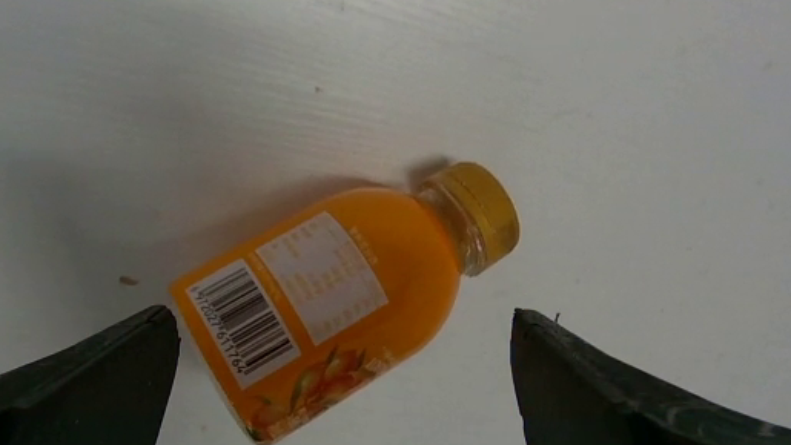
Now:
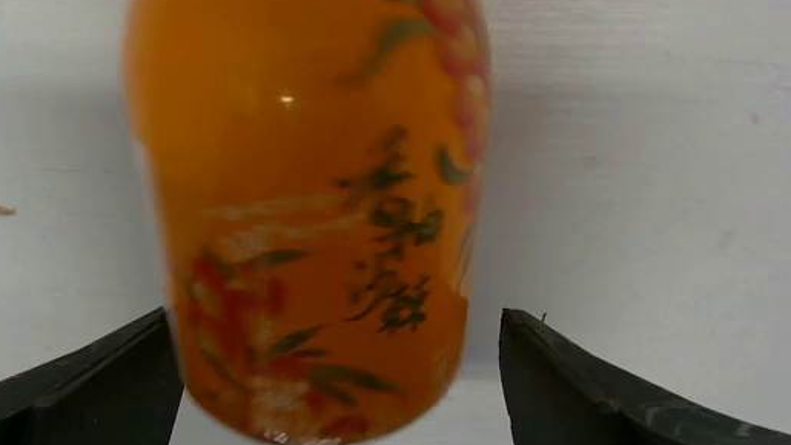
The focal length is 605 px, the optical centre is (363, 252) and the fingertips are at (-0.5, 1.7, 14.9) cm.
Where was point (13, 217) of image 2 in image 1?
[134, 286]
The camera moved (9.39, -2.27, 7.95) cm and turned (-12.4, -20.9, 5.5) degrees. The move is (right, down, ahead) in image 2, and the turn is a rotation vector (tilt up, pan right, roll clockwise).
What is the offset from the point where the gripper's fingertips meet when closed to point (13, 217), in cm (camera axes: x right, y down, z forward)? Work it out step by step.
Match in image 1: (134, 286)
Lens distortion: small
Corrected for the turn = (134, 286) rotated by (12.4, 20.9, -5.5) degrees = (362, 165)
Parallax in x = 362 - 13 = 349 px
Pixels from centre = 362 - 363 = -1 px
Depth = (focal length · move right - pixels from centre · move ahead) / parallax = (605 · 9.39 - (-1) · 7.95) / 349 = (5680.95 - (-7.95)) / 349 = 5688.9 / 349 = 16.3 cm
Right of the camera = (x - centre x) · depth / focal length = (13 - 363) · 16.3 / 605 = -9.4 cm
Down from the camera = (y - centre y) · depth / focal length = (217 - 252) · 16.3 / 605 = -0.9 cm
From the fingertips = (right, down, depth) - fingertips = (-9.4, -0.9, 16.3) - (-0.5, 1.7, 14.9) = (-8.9, -2.6, 1.4) cm
Between the fingers? no
